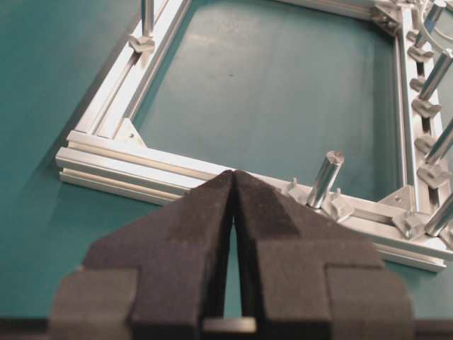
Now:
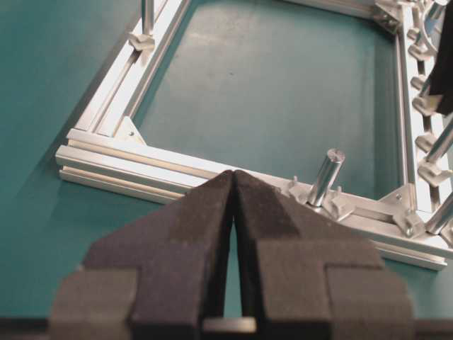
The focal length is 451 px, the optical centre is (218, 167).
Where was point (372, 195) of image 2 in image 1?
[372, 196]
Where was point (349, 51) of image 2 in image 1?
[348, 52]
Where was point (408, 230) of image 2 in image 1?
[407, 232]
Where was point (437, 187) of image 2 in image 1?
[436, 188]
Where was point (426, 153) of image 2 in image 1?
[425, 154]
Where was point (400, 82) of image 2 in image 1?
[399, 83]
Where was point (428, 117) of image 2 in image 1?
[427, 118]
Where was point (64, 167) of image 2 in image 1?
[64, 169]
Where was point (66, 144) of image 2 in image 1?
[66, 146]
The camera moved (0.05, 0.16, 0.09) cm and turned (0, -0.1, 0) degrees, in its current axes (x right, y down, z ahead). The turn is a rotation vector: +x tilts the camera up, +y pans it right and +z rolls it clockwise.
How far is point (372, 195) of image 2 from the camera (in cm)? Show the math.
Match in image 1: (372, 196)
Lens distortion: small
With the camera's turn undone = (372, 196) rotated by (0, 0.1, 0) degrees = (373, 196)
Parallax in x = 373 - 372 = 1 px, too small to triangulate
Depth by eye: about 38.0 cm
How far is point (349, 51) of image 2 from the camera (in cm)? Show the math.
Match in image 1: (348, 52)
Lens distortion: small
With the camera's turn undone = (348, 52) rotated by (0, 0.1, 0) degrees = (349, 52)
Parallax in y = 52 - 51 = 1 px, too small to triangulate
Depth by eye: about 51.0 cm
